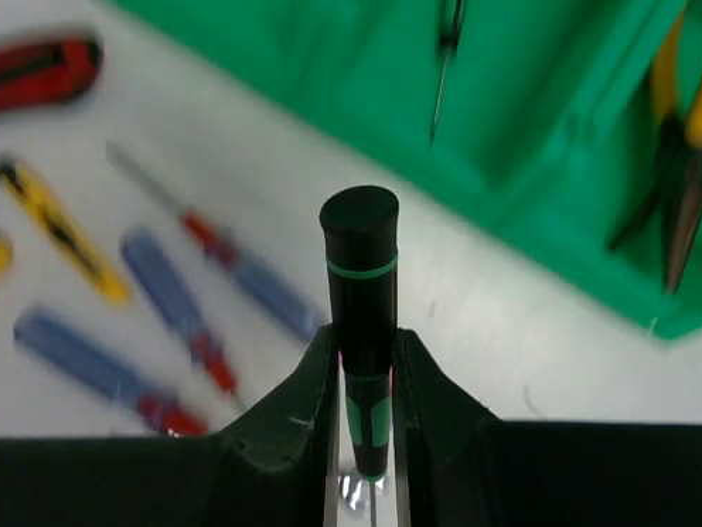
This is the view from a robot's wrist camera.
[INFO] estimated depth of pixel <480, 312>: 326 millimetres
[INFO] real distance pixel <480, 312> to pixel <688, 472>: 299 millimetres
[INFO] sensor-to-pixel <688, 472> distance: 32 millimetres
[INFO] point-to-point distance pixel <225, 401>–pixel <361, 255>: 234 millimetres
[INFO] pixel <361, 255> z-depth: 121 millimetres
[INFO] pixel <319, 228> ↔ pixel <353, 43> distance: 105 millimetres
